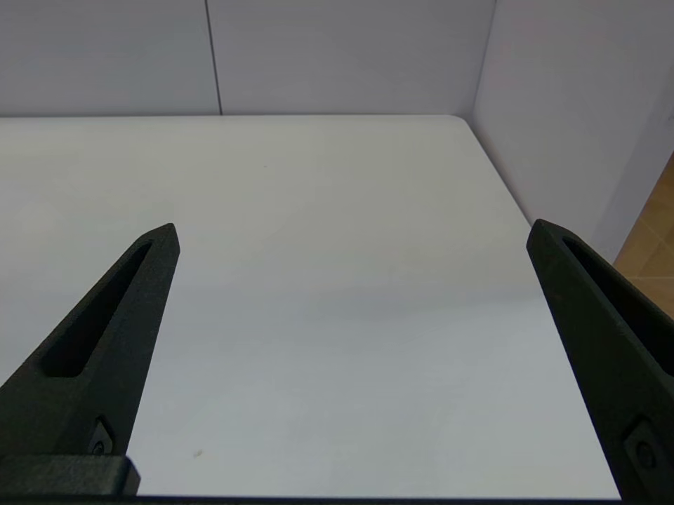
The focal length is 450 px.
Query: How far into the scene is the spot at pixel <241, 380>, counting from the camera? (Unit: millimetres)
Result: Approximately 310mm.
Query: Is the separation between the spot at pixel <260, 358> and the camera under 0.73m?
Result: Yes.
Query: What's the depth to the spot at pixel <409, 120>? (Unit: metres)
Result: Approximately 0.667m.
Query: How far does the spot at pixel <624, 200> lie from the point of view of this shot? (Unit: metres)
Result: Approximately 0.330m.
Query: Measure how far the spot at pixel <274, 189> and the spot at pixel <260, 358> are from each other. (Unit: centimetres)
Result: Approximately 23.7cm.
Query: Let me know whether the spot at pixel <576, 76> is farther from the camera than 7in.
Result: Yes.
